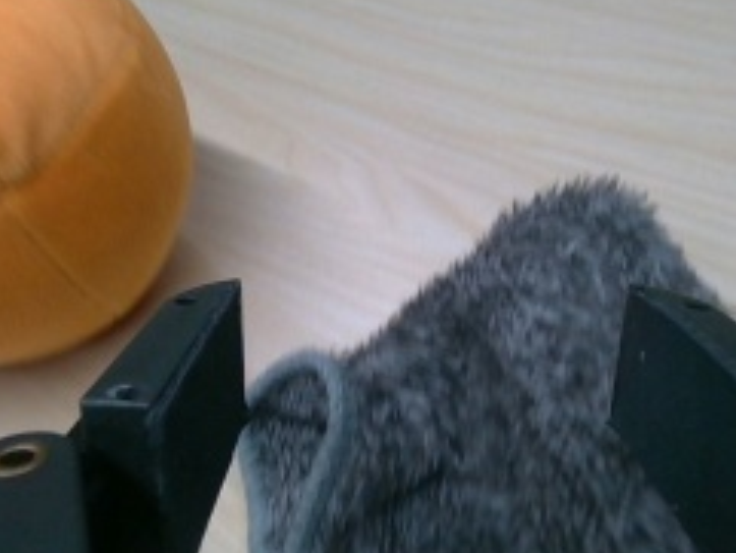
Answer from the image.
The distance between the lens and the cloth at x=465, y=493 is 13.8 cm.
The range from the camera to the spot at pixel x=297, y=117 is 27.4 cm.
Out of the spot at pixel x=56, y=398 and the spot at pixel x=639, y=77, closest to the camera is the spot at pixel x=56, y=398.
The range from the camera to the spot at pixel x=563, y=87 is 26.8 cm.
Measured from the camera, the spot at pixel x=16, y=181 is 14.7 cm away.
